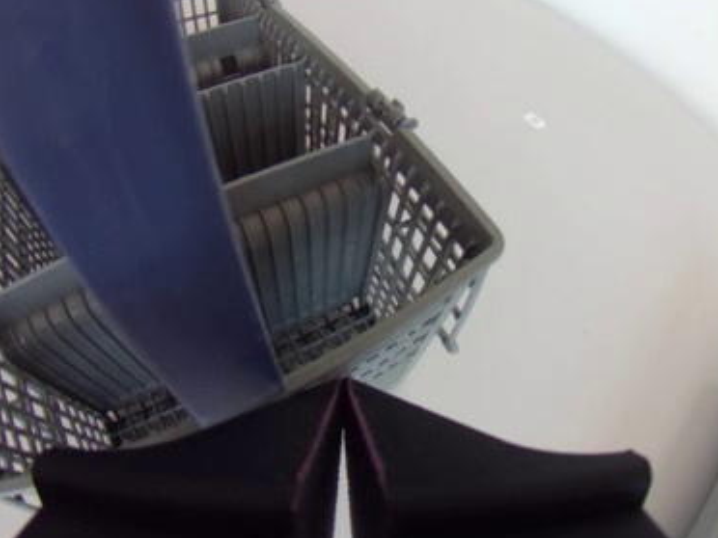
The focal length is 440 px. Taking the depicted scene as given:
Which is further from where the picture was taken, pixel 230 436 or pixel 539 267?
pixel 539 267

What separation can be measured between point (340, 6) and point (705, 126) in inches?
17.81

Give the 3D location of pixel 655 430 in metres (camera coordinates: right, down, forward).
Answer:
(0.174, 0.094, 0.201)

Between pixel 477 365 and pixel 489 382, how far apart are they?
0.011 meters

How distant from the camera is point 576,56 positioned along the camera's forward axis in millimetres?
409

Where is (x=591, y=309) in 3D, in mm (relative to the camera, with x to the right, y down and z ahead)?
(141, 24, 240)

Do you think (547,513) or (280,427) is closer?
(547,513)

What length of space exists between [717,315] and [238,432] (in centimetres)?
34.2

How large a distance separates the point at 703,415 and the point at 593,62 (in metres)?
0.390

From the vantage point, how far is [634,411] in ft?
0.680

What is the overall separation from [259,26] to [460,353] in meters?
0.200

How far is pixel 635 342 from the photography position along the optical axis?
23.1 cm

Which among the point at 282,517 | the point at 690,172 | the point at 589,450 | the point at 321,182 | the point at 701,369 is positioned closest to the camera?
the point at 282,517

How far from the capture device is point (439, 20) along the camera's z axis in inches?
16.13

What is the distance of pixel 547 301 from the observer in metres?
0.240

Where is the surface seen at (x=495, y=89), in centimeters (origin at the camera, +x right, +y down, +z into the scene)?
(11.9, -15.6, 34.7)

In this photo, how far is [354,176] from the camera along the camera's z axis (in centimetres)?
16.3

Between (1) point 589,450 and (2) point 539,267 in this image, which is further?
(2) point 539,267

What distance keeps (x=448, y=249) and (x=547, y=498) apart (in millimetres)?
108

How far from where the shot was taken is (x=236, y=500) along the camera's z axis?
3.6 cm

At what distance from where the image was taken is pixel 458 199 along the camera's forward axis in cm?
13.6

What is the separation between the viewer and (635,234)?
0.277 meters

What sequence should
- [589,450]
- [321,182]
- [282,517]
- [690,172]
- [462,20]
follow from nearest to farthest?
[282,517]
[321,182]
[589,450]
[690,172]
[462,20]
